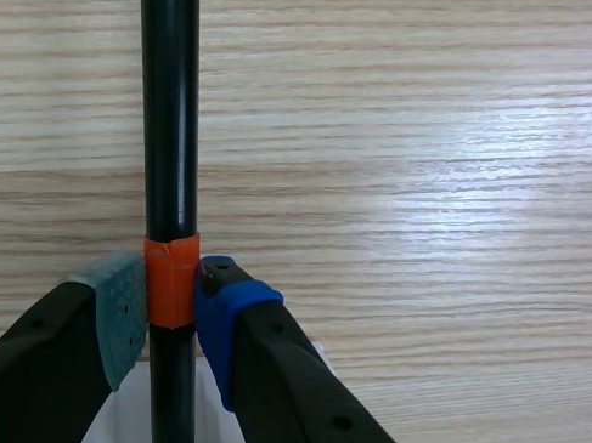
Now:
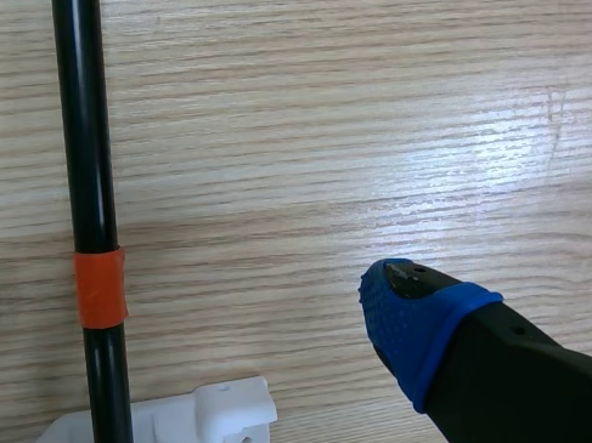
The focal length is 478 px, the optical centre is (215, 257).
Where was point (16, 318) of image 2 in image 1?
[66, 258]
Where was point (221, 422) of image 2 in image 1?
hidden
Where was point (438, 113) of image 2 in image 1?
[542, 67]
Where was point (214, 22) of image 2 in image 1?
out of view
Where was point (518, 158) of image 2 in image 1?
out of view
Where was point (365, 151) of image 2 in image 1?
[456, 104]
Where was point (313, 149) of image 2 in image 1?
[400, 98]
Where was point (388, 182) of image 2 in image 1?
[476, 142]
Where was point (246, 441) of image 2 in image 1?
hidden
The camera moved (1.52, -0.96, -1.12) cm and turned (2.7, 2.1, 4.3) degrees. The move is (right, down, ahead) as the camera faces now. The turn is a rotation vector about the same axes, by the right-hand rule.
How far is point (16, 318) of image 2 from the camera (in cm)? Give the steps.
Same point in image 1: (66, 258)
Lens distortion: small
Without the rotation = (66, 258) rotated by (-2.7, -2.1, -4.3) degrees = (48, 293)
Disparity in x = 48 − 16 = 32 px
Pixels from centre = 48 − 215 = -167 px
Depth = (focal length × move right − pixels from centre × move ahead) ÷ disparity = (478 × 1.52 − (-167) × (-1.12)) ÷ 32 = (726.56 − 187.04) ÷ 32 = 539.52 ÷ 32 = 16.9 cm
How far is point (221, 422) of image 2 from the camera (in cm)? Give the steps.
Same point in image 1: hidden, so can't triangulate
Depth by eye ≈ 16.9 cm
